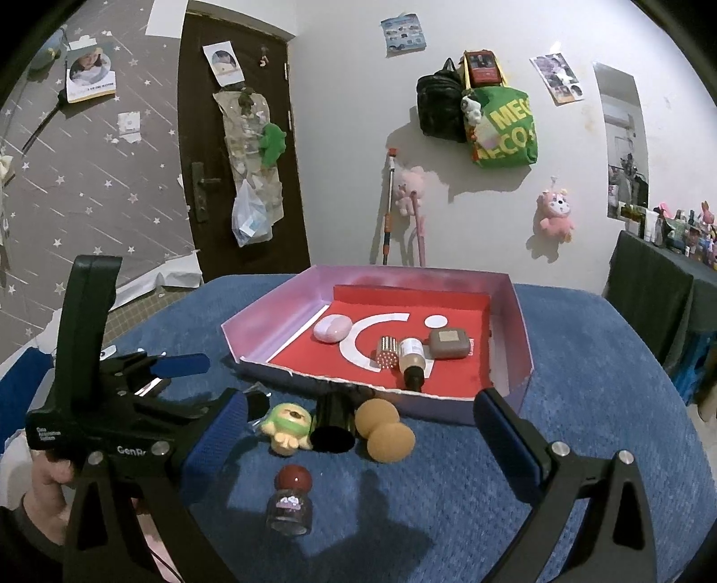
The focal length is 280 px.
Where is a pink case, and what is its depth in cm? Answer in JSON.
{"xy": [332, 328], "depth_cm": 35.5}
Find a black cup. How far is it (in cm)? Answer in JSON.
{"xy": [334, 424], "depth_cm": 19.5}
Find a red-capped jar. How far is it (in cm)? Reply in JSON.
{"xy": [291, 498], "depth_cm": 14.7}
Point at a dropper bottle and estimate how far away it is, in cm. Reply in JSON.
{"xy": [412, 357], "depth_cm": 27.6}
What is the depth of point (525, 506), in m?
0.133
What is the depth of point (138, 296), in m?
0.700
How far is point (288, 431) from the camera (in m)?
0.200
